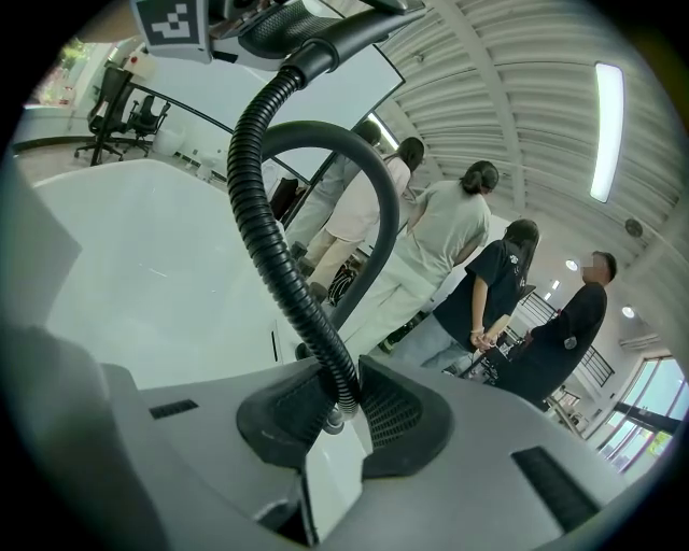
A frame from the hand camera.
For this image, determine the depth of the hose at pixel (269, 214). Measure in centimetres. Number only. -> 5.3
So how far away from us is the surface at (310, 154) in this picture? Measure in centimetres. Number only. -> 68.1
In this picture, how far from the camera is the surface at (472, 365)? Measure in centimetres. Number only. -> 148.4
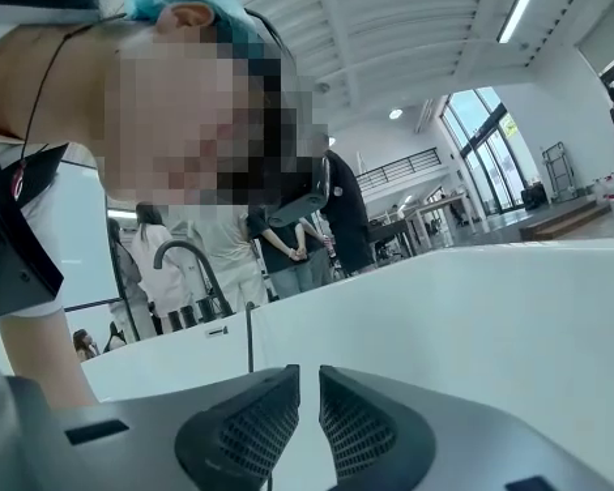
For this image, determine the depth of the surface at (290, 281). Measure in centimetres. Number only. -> 135.4
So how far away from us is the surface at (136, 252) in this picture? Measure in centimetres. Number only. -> 114.3
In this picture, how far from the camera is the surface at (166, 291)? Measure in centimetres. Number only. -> 115.7
